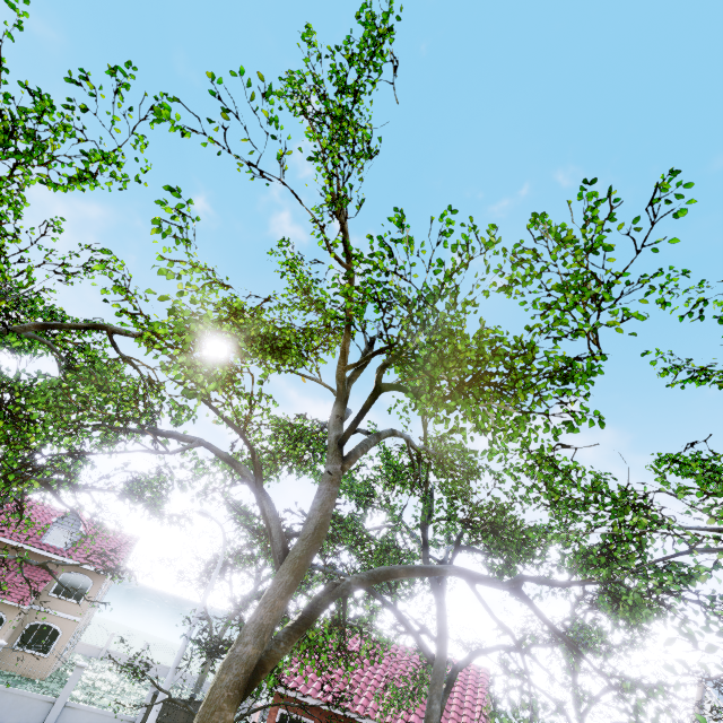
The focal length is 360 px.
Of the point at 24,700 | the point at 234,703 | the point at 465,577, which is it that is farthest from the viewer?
the point at 24,700

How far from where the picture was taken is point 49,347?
428 inches

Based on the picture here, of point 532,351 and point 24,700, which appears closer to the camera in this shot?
point 532,351

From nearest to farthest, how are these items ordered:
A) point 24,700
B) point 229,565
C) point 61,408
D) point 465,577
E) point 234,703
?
point 234,703 → point 465,577 → point 61,408 → point 24,700 → point 229,565

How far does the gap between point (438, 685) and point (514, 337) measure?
11.9 meters

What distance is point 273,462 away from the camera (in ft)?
31.8

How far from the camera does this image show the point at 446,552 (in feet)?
52.3

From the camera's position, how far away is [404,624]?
13.0 m

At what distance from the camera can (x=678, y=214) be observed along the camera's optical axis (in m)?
5.26

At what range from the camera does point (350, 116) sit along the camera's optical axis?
8500 mm

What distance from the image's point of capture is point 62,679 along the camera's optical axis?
25125 millimetres

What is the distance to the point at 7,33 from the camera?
221 inches

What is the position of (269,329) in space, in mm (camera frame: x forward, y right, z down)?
(9906, -2523, -882)

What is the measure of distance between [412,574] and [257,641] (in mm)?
2663

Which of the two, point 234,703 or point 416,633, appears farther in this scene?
point 416,633

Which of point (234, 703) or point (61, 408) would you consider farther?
point (61, 408)

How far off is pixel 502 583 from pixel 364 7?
41.5 feet

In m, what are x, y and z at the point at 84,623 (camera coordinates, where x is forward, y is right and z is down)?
(28.45, -21.83, 20.58)

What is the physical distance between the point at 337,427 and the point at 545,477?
478cm

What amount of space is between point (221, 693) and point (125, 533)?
36.0 m

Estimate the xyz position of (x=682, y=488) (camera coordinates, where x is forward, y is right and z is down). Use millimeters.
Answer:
(5172, 4598, 1818)

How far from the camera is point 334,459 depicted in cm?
700

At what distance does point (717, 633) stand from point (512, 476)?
17.5ft
